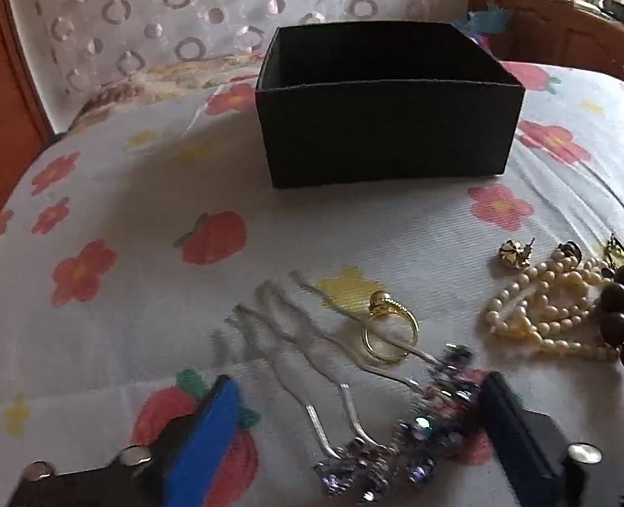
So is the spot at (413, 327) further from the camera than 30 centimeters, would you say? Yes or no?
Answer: no
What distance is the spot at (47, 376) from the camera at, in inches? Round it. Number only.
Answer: 5
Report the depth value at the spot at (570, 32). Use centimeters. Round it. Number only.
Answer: 111
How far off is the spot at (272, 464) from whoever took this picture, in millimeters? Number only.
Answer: 105
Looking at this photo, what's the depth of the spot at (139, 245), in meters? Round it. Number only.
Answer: 0.18
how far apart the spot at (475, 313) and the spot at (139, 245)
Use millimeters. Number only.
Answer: 162
